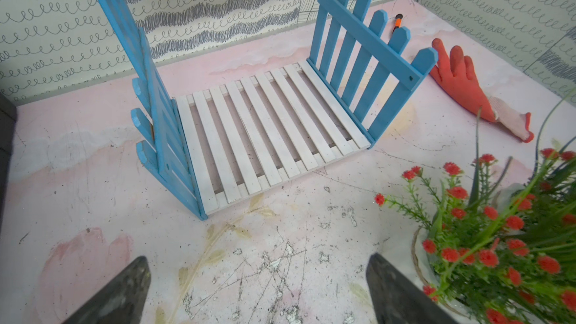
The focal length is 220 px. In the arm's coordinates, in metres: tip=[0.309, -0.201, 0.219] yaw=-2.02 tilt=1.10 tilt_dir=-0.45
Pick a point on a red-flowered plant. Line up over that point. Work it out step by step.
Red-flowered plant: at (510, 278)
Going straight down, the gripper lands at: (259, 298)
Gap right in the image ≈ 0.160 m
Gap up in the image ≈ 0.002 m
Image right, in the arm's axes = (cos(yaw), sin(yaw)) = (cos(-2.02), sin(-2.02)) = (-0.434, -0.901)
Image up, in the arm's axes = (-sin(yaw), cos(yaw)) = (0.901, -0.434)
Move = gap right * image right + gap up * image up = 0.160 * (-0.434, -0.901) + 0.002 * (0.901, -0.434) = (-0.068, -0.145) m
New position = tip + move = (0.309, -0.201) + (-0.068, -0.145) = (0.241, -0.346) m
Length of the move = sqrt((-0.068)^2 + (-0.145)^2) = 0.160 m
Lined up before moving (within 0.02 m)? 0.160 >= 0.02, so no
